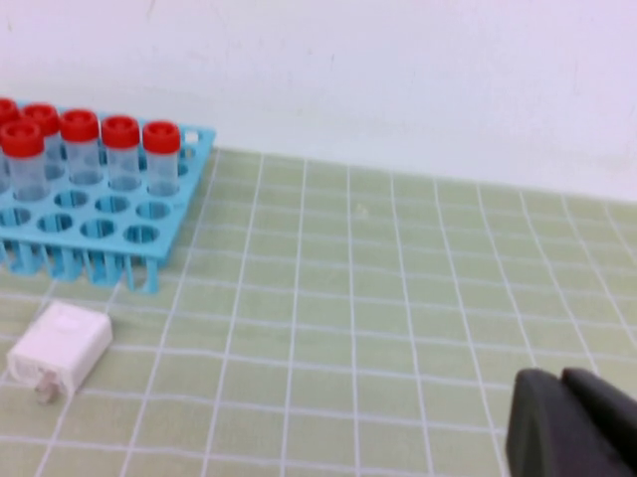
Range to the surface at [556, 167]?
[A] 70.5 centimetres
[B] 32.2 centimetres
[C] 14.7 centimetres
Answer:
[A] 70.5 centimetres
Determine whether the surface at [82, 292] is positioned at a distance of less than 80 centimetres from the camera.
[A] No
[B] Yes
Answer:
[B] Yes
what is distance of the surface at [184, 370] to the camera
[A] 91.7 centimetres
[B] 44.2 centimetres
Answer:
[B] 44.2 centimetres
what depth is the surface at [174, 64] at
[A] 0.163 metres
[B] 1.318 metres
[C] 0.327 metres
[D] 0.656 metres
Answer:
[D] 0.656 metres
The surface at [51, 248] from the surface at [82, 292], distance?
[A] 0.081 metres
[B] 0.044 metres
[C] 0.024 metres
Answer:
[B] 0.044 metres
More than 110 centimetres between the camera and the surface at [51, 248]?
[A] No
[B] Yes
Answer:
[A] No
